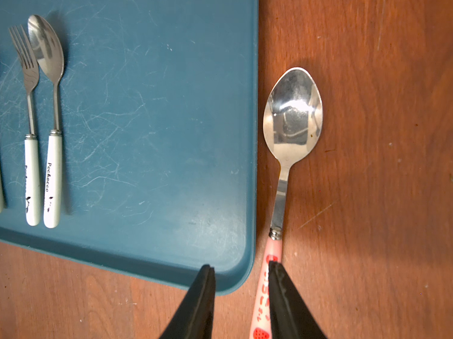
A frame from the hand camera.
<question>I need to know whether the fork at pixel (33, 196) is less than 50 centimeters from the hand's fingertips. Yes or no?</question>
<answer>yes</answer>
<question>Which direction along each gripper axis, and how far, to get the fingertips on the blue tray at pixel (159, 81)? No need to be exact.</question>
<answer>left by 6 centimeters / up by 7 centimeters / forward by 10 centimeters</answer>
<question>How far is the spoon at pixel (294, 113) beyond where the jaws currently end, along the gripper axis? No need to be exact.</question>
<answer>5 centimeters</answer>
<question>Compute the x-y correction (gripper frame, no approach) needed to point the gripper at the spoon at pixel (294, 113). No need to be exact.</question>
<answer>right by 3 centimeters / up by 6 centimeters</answer>
